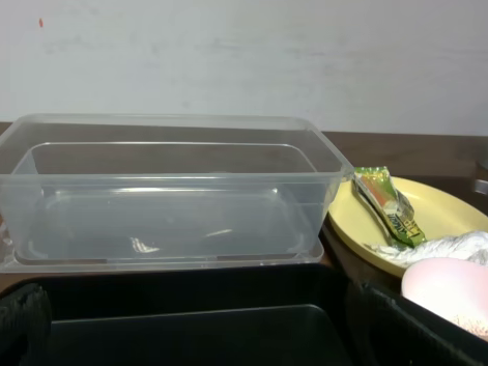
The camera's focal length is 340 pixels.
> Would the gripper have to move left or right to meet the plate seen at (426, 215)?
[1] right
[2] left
[1]
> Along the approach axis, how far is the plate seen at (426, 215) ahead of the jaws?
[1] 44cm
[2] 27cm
[2]
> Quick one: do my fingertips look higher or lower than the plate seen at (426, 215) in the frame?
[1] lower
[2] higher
[1]
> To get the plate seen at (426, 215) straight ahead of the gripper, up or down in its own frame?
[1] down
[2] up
[1]
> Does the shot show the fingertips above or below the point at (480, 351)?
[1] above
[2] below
[1]
